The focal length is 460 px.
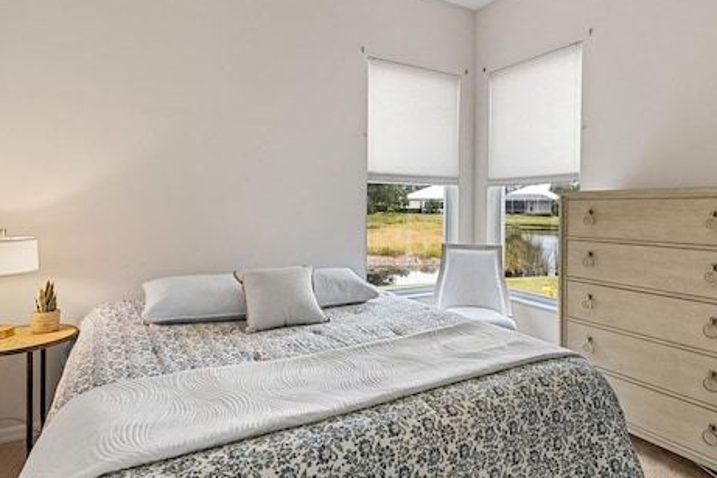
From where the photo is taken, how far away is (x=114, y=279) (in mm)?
2735

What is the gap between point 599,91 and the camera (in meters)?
2.77

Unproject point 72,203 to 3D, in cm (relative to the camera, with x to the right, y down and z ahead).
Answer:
(-155, -20, 262)

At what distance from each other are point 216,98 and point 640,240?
2548 millimetres

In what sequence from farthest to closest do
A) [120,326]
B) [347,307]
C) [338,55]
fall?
1. [338,55]
2. [347,307]
3. [120,326]

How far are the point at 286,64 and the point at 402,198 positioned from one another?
1.33 meters

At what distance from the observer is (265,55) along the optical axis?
9.87 feet

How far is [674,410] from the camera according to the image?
6.65 feet

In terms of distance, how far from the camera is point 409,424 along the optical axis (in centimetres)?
129

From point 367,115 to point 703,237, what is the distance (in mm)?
2269

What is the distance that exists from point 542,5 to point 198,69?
2.43 m

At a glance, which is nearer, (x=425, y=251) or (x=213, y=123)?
(x=213, y=123)

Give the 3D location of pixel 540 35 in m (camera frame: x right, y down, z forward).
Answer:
(1.34, -1.50, 3.16)

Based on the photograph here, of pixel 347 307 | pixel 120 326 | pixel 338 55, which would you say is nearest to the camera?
pixel 120 326

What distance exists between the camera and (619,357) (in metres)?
2.25

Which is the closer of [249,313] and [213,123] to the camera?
[249,313]

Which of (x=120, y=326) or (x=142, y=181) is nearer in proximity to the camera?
(x=120, y=326)

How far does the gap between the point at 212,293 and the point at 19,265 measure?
82 centimetres

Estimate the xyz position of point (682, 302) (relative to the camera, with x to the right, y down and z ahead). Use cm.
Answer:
(146, 29, 197)

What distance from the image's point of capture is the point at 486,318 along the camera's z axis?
3032 mm

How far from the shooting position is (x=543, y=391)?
4.98ft

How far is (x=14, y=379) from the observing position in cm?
261

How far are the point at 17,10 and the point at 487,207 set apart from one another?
10.7ft
